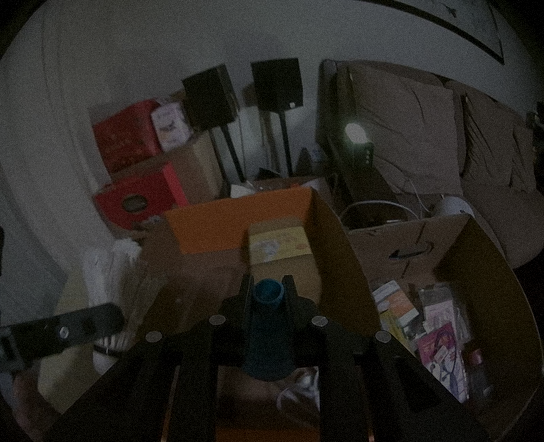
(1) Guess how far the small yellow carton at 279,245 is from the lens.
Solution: 25.7 cm
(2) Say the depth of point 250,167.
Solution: 106.2 cm
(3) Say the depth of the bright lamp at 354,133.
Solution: 51.1 cm
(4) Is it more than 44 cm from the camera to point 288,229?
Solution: no
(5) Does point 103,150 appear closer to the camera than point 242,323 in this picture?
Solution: no
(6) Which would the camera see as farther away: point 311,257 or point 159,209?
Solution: point 159,209
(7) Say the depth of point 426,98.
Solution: 55.4 cm
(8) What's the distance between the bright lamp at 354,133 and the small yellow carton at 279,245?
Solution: 44.6 cm
